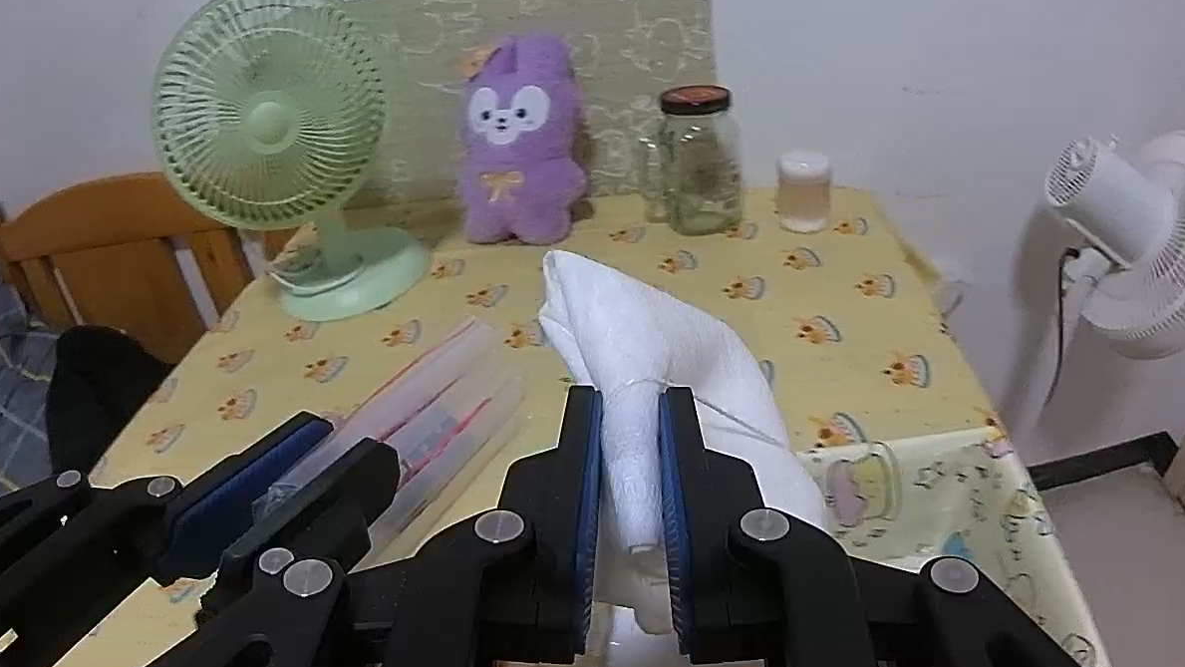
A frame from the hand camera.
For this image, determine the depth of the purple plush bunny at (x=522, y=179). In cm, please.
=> Roughly 61.6 centimetres from the viewpoint.
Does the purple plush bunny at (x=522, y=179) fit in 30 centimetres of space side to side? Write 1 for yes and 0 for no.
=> 1
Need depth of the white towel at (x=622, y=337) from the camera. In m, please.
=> About 0.138 metres from the camera.
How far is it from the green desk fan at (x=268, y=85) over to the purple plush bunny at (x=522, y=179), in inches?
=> I'd say 10.8 inches.
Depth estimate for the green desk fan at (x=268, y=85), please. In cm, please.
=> 41.3 centimetres or so.
